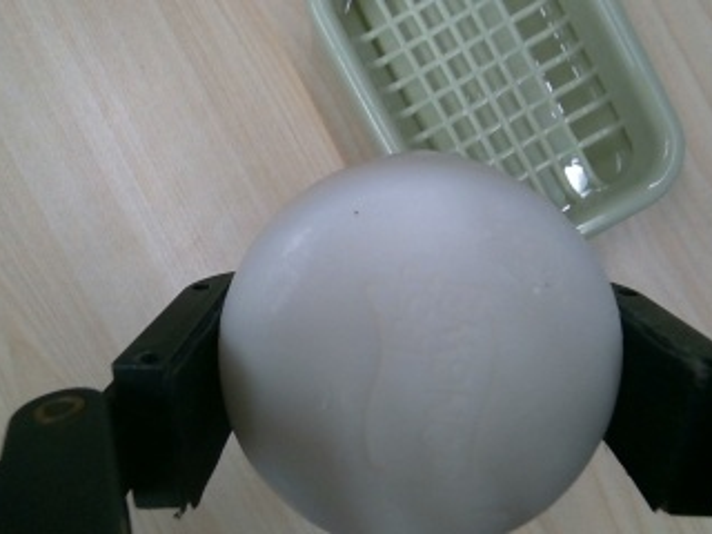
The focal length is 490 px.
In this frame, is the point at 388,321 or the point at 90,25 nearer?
the point at 388,321

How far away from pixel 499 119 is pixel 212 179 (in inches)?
4.34

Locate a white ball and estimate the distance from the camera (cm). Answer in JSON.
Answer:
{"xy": [417, 343], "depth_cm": 6.7}

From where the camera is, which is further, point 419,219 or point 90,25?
point 90,25

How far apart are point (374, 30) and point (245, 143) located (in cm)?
6.3

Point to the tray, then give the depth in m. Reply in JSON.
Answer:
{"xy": [653, 156], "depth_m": 0.154}

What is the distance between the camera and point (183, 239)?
0.19 metres

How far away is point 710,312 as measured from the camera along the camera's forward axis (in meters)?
0.18

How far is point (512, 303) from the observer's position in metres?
0.07

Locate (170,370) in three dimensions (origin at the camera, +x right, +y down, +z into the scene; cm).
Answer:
(-2.5, 1.4, 6.6)

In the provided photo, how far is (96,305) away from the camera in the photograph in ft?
0.63

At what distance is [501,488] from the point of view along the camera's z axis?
71 mm

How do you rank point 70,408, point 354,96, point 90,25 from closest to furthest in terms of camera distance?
point 70,408 → point 354,96 → point 90,25

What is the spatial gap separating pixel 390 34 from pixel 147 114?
9.7cm

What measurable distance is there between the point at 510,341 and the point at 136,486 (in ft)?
0.19

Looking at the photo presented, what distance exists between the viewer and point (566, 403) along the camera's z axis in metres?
0.07

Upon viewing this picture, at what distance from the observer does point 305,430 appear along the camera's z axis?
7.2 cm

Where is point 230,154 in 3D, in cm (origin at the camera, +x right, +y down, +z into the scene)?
(-4.8, -4.3, 18.6)

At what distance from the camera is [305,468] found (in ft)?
0.24
